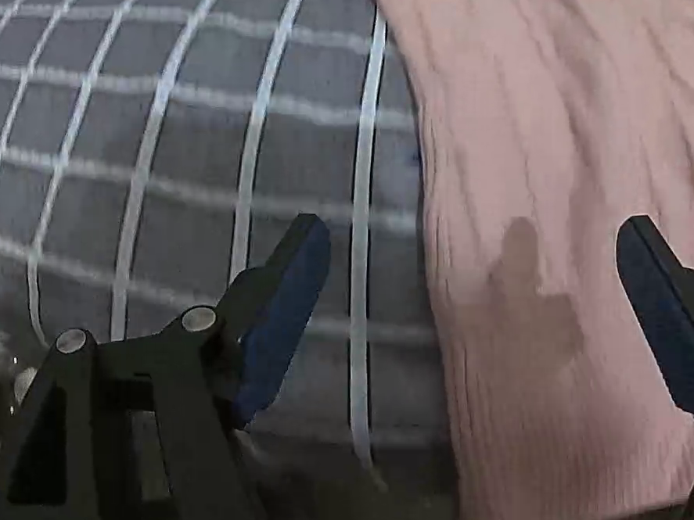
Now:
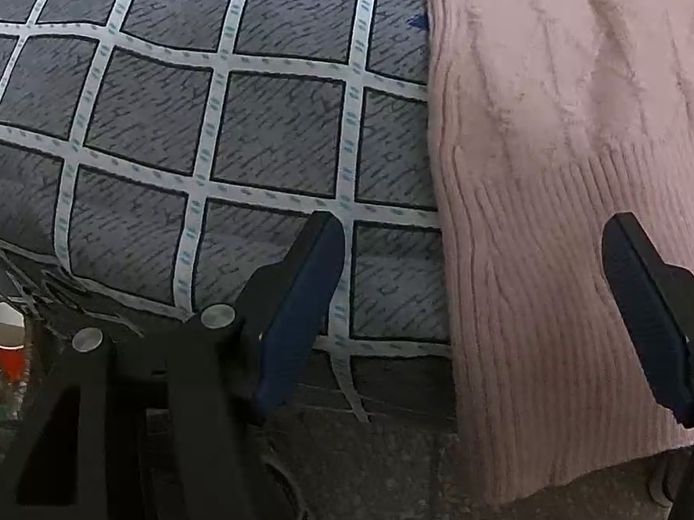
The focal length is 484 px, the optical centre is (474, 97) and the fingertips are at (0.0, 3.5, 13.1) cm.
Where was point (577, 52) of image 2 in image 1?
[556, 179]
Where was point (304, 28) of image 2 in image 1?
[312, 170]
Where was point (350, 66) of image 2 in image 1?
[354, 209]
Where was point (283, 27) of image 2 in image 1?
[294, 169]
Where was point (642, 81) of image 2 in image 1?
[616, 203]
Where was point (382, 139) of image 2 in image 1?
[386, 274]
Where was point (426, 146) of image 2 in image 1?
[424, 280]
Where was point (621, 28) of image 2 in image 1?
[598, 152]
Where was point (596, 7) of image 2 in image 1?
[575, 131]
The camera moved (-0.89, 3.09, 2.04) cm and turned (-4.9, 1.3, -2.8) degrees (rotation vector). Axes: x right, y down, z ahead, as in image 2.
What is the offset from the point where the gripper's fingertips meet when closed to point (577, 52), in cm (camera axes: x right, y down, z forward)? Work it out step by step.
Same point in image 1: (556, 179)
Lens distortion: small
With the camera's turn undone = (556, 179) rotated by (4.9, -1.3, 2.8) degrees = (541, 140)
Parallax in y = 140 - 52 = 88 px
Pixels from centre = 140 - 97 = 43 px
Depth = (focal length · move down - pixels from centre · move ahead) / parallax = (484 · 3.09 - 43 · 2.04) / 88 = (1495.56 - 87.72) / 88 = 1407.84 / 88 = 16.0 cm
Right of the camera = (x - centre x) · depth / focal length = (577 - 474) · 16.0 / 484 = 3.4 cm
Down from the camera = (y - centre y) · depth / focal length = (52 - 97) · 16.0 / 484 = -1.5 cm
Offset = (right, down, depth) - fingertips = (3.4, -1.5, 16.0) - (0.0, 3.5, 13.1) = (3.4, -5.0, 2.9) cm
Between the fingers? no
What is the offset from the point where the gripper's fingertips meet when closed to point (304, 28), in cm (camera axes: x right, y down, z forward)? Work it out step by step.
Same point in image 1: (312, 170)
Lens distortion: too large to triangulate
Estimated depth ≈ 14.4 cm
Right of the camera ≈ -5.3 cm
Down from the camera ≈ -2.2 cm
Offset = (right, down, depth) - fingertips = (-5.3, -2.2, 14.4) - (0.0, 3.5, 13.1) = (-5.3, -5.7, 1.3) cm
Between the fingers? no
